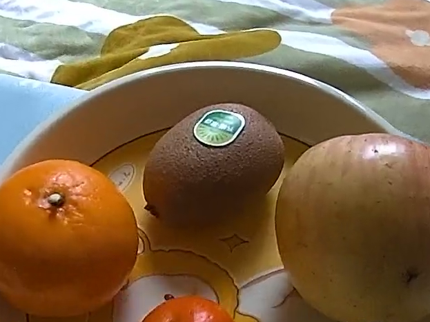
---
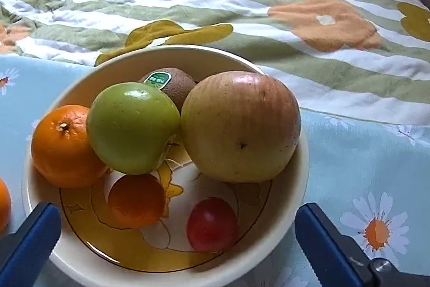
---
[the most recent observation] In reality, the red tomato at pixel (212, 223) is 29mm wide.
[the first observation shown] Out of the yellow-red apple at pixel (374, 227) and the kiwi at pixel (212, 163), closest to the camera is the yellow-red apple.
